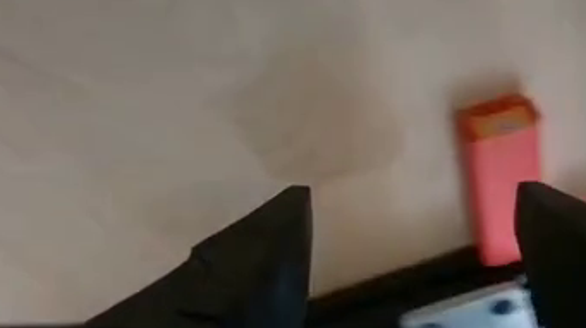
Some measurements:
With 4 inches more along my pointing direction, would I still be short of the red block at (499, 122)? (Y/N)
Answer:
N.
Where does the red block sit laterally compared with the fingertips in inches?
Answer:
About 1.3 inches right.
